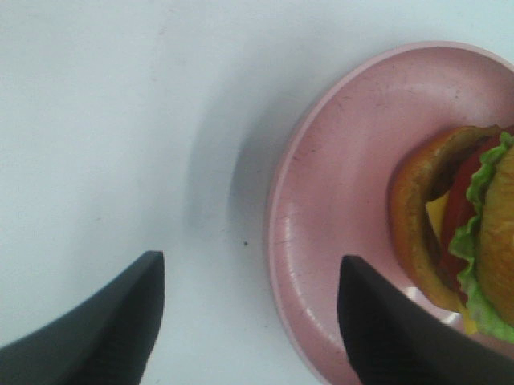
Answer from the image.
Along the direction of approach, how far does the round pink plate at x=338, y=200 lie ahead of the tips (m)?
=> 0.094
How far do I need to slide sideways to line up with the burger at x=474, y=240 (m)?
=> right 0.096
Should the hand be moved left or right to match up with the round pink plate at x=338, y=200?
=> right
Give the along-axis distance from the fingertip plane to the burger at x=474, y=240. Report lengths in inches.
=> 2.1
